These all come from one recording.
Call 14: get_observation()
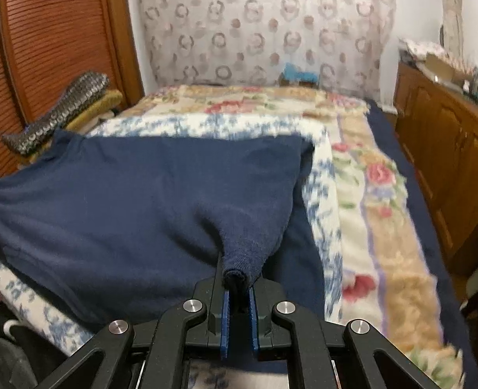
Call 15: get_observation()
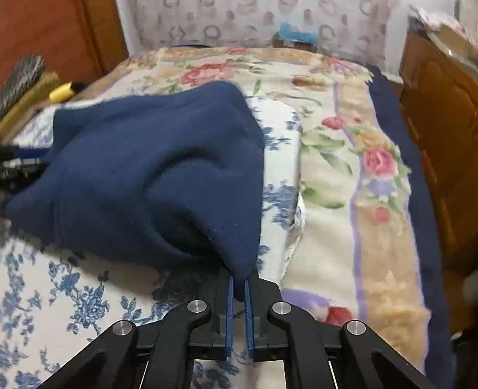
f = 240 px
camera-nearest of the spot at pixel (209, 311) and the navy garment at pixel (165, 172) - The spot at pixel (209, 311).
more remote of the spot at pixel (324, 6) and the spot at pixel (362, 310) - The spot at pixel (324, 6).
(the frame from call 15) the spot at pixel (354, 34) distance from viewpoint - 138.6 cm.
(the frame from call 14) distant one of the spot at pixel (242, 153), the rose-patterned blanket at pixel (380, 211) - The rose-patterned blanket at pixel (380, 211).
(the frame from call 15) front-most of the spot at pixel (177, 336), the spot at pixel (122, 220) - The spot at pixel (177, 336).
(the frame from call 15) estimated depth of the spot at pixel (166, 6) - 154.1 cm.
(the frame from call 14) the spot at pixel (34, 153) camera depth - 36.8 cm.
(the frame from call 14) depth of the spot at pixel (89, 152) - 38.1 cm.
